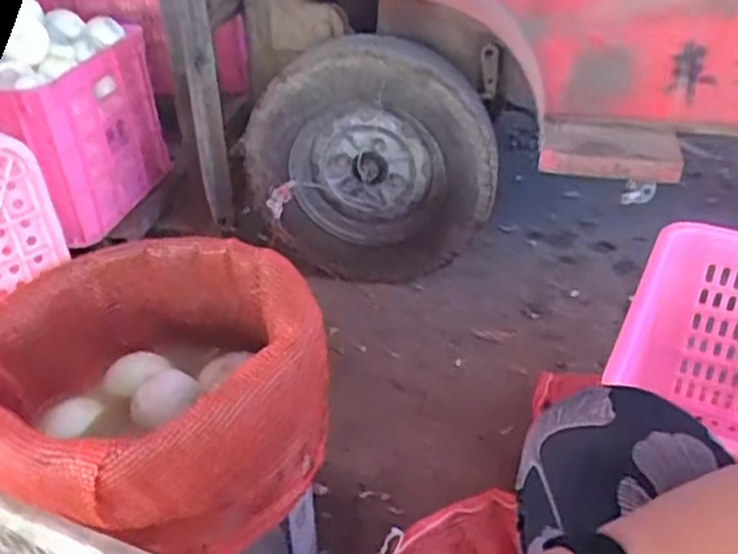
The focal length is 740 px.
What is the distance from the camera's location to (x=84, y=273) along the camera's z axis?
2.502ft

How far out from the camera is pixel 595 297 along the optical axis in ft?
4.842

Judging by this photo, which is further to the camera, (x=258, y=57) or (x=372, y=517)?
(x=258, y=57)

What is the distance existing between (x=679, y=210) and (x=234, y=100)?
4.640ft

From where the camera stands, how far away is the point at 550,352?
131.5 centimetres

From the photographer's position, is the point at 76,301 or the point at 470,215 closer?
the point at 76,301

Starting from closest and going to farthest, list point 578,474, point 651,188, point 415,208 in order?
point 578,474
point 415,208
point 651,188

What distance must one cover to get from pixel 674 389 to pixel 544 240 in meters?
0.700

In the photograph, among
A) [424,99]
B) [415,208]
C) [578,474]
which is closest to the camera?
[578,474]

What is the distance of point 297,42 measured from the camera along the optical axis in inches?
45.94

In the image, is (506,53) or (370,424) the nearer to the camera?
(370,424)

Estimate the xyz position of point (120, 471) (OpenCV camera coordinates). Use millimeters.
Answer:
(-186, 146, 553)

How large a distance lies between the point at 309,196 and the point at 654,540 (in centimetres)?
104.1

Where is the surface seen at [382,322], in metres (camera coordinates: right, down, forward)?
(0.025, 0.082, 1.346)

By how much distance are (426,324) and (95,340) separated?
691 mm

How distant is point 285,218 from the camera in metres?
1.332

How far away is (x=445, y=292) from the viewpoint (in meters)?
1.435

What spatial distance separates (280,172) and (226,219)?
0.193 metres

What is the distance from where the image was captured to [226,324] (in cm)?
83.8

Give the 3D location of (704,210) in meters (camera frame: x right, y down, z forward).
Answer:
(1.109, -0.219, 2.451)

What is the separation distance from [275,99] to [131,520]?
73.3cm

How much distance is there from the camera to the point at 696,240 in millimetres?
1006

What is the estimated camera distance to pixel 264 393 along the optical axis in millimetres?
603
